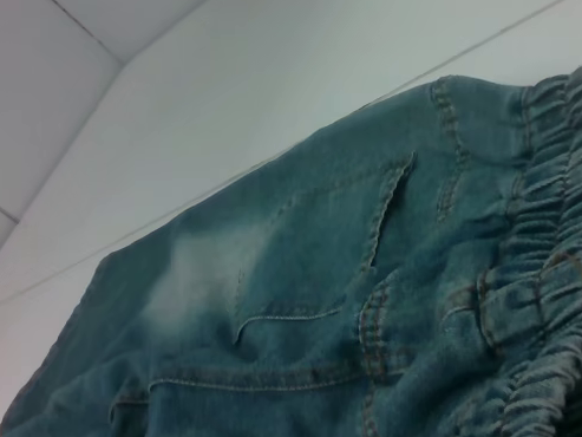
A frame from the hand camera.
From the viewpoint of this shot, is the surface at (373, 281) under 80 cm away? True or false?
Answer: True.
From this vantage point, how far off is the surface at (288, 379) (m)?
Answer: 0.327 m.
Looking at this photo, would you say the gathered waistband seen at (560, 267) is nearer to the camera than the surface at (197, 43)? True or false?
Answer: True.
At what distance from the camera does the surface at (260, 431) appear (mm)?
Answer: 318 mm.
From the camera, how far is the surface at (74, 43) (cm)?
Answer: 123.9 cm.
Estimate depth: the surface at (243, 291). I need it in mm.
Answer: 431 mm.
